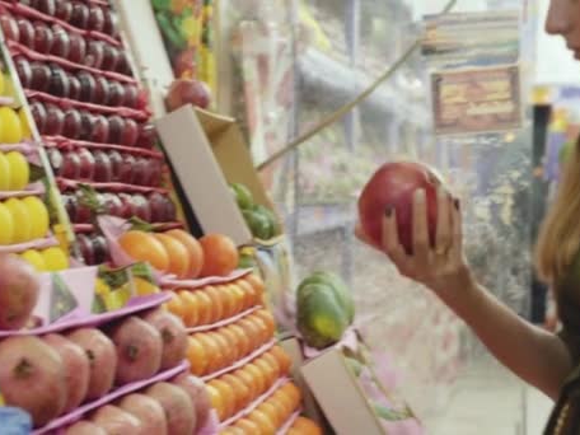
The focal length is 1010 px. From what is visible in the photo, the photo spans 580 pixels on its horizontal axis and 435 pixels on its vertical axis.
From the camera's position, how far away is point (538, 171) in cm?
912

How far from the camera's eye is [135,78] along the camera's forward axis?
293cm

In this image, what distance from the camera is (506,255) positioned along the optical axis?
598cm

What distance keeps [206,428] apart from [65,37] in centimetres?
116

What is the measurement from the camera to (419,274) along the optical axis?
5.52 feet

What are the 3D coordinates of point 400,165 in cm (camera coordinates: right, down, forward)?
(22, -10, 203)

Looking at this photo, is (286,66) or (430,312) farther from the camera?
(430,312)

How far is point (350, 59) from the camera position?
4.86 m

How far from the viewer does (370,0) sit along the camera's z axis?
5.10m

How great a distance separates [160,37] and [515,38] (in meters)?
2.07

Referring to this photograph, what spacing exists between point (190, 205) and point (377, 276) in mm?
2209

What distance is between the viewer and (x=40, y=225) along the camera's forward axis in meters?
2.14

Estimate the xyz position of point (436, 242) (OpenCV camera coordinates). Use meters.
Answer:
(0.24, 0.04, 1.66)

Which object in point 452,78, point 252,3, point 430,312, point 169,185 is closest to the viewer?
point 169,185

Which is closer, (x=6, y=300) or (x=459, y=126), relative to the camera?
(x=6, y=300)

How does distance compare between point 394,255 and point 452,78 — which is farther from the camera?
point 452,78

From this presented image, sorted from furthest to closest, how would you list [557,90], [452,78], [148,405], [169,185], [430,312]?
[557,90] → [430,312] → [452,78] → [169,185] → [148,405]

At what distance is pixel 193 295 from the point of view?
246 centimetres

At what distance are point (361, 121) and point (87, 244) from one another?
2.73m

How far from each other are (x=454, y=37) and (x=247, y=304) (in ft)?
7.78

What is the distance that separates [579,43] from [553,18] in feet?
0.22

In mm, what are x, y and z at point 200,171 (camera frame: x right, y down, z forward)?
(-264, -137, 2974)

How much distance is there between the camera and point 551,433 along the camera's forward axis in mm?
1579
